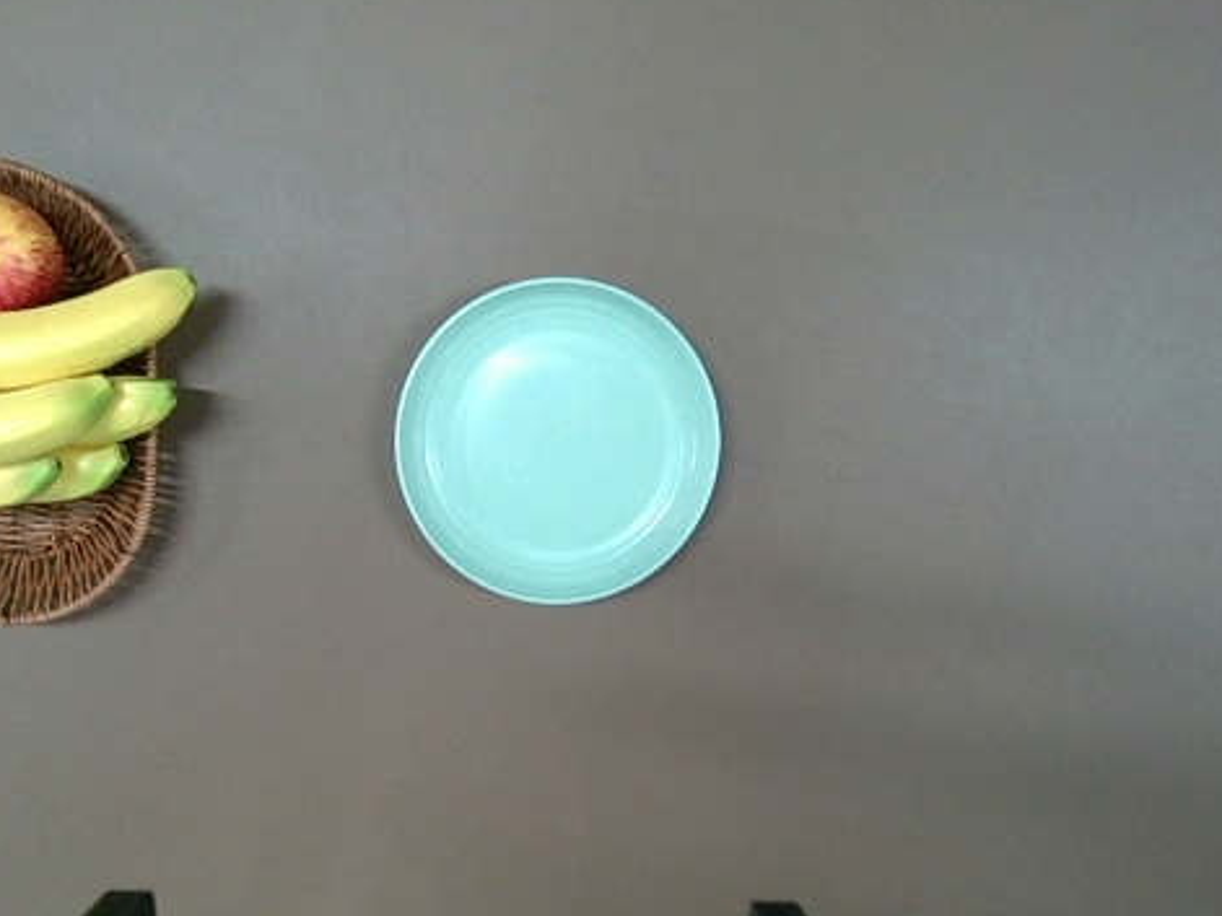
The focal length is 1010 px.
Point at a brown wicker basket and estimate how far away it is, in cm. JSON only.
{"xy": [27, 564], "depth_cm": 65.2}
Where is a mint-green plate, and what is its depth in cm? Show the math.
Location: (556, 429)
Opposite edges: (557, 278), (557, 603)
Apparent size = 603 − 278 = 325 px
Real size ≈ 19.9 cm
Depth = focal length × real size / apparent size = 1010 × 19.9 / 325 = 61.8 cm
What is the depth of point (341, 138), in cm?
60.5
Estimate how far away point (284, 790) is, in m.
0.69
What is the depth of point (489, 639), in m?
0.67
